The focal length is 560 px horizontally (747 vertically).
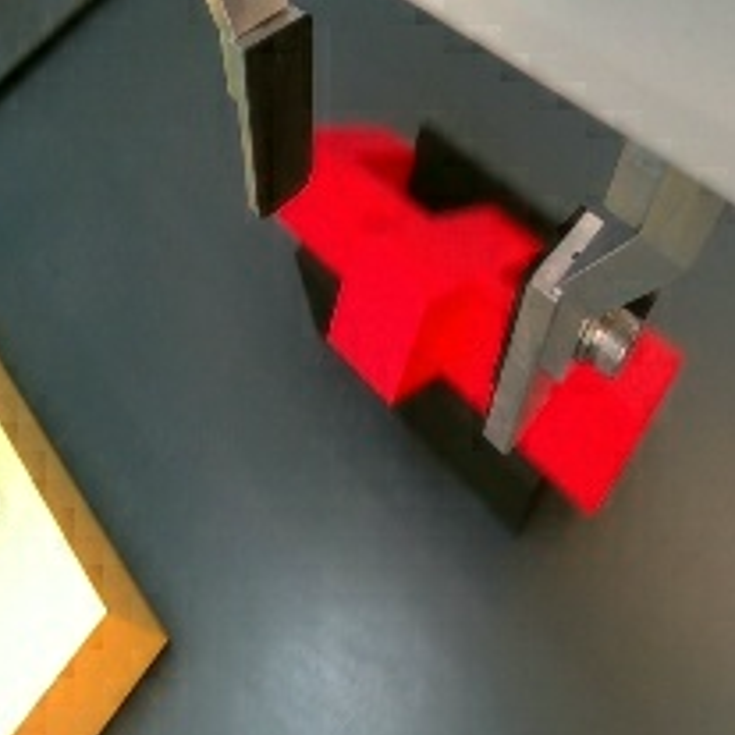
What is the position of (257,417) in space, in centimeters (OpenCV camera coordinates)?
(-5.3, 1.8, 26.6)

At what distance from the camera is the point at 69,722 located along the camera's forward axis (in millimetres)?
197

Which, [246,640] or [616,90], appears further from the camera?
[246,640]

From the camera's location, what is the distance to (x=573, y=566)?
22.5 cm

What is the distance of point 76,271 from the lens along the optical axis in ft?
1.027

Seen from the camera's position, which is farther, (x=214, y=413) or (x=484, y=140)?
(x=484, y=140)

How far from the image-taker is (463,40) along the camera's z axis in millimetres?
338

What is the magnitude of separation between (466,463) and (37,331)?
0.788ft

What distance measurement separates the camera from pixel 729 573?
21.7cm

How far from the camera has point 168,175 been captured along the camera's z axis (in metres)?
0.330

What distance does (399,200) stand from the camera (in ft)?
0.711

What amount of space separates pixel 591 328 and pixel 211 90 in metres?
0.299

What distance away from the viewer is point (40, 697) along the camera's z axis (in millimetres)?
178

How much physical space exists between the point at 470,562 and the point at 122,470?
167 mm

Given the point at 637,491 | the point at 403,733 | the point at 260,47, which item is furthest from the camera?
the point at 637,491

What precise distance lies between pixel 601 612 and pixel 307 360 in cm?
15.3

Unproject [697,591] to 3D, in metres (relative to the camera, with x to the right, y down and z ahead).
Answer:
(0.128, 0.065, 0.216)

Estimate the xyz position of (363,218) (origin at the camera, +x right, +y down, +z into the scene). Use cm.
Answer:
(-0.2, -4.3, 21.6)

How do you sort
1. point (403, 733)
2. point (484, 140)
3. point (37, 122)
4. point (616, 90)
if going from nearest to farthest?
point (616, 90)
point (403, 733)
point (484, 140)
point (37, 122)

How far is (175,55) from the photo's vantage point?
0.368 meters

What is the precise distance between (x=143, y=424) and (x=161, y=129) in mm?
152

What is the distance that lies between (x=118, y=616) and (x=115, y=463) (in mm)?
86

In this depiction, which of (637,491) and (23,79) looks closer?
(637,491)
